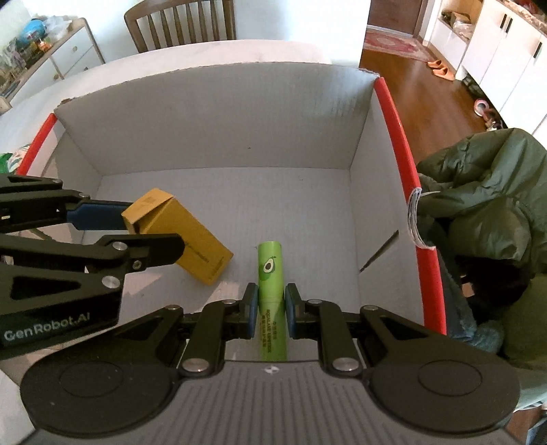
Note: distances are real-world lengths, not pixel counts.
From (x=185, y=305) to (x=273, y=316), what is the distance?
0.09 metres

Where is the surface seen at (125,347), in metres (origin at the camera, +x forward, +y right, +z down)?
(0.056, -0.040, 0.032)

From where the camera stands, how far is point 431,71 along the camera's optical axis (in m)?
1.58

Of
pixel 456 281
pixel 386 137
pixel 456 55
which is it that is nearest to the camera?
pixel 386 137

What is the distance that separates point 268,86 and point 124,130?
5.27 inches

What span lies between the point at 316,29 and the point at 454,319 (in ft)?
3.77

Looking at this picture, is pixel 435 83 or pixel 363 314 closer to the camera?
pixel 363 314

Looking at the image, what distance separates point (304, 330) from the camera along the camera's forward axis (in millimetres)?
97

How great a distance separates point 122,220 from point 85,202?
29 millimetres

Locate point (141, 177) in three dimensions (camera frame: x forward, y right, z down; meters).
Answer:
(0.240, -0.135, -0.053)

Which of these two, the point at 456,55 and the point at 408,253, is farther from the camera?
the point at 456,55

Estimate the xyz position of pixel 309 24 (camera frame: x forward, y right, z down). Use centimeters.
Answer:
(83.0, 16.7, -87.4)

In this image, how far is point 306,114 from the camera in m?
0.18

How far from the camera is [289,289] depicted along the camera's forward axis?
0.430 feet

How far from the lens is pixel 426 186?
517mm

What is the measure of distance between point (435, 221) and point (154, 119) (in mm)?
530

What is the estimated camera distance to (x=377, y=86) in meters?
0.14

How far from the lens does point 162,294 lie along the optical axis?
18.9 centimetres

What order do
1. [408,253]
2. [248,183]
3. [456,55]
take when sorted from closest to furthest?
[408,253] → [248,183] → [456,55]

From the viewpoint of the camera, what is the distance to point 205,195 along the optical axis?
22.6cm

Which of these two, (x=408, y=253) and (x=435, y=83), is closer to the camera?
(x=408, y=253)

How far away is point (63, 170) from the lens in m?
0.18

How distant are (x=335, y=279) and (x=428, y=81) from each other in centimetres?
215.6
